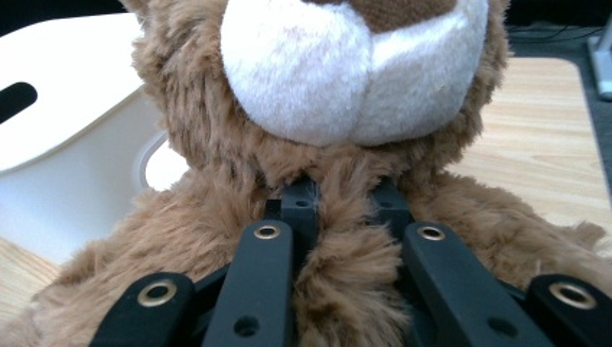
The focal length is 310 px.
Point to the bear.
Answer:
[347, 275]

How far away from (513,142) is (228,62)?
0.957 feet

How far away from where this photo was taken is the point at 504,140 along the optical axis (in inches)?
11.27

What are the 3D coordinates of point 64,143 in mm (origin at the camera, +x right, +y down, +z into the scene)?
(-103, -13, 134)

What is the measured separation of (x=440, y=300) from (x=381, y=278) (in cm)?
1.7

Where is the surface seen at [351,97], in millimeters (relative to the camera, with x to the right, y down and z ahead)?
(11, -18, 75)

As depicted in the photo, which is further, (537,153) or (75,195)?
(537,153)

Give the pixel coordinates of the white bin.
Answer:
[65, 143]

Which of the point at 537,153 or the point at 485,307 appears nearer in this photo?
the point at 485,307

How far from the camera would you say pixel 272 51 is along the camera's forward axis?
7.4 cm

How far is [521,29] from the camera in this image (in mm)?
1660

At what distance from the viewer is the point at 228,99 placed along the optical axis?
8.5 cm

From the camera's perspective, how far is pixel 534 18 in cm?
166.8

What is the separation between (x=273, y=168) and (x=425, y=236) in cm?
4.4

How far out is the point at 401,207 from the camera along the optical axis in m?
0.080

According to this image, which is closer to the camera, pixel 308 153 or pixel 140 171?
pixel 308 153

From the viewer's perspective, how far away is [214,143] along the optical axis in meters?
0.092

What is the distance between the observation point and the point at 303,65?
2.88 inches

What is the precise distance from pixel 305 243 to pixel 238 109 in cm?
4.0
